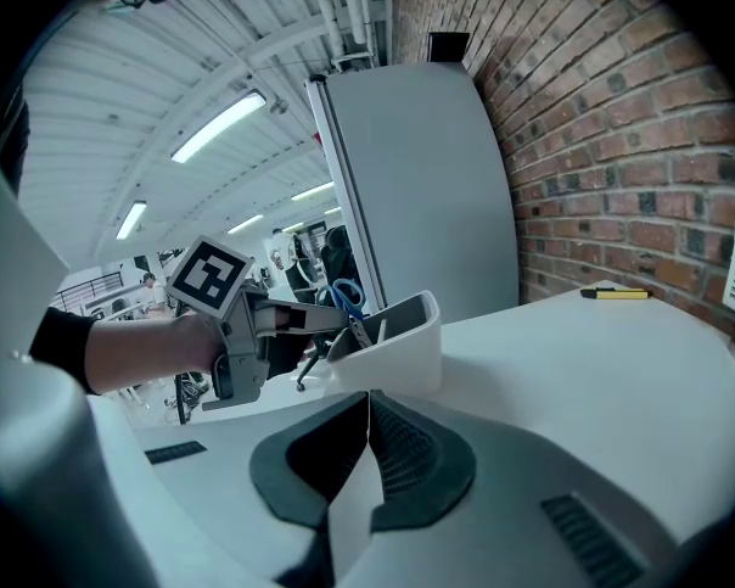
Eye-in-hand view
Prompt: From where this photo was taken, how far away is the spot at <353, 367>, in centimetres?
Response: 17.2 centimetres

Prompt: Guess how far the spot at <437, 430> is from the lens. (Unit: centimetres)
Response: 5.9 centimetres

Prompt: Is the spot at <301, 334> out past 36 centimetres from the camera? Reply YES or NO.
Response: NO

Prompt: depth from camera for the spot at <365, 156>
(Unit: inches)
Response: 18.5 inches

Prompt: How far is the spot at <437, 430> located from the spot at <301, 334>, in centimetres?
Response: 17.2 centimetres

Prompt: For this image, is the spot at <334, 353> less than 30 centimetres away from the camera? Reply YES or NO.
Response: YES

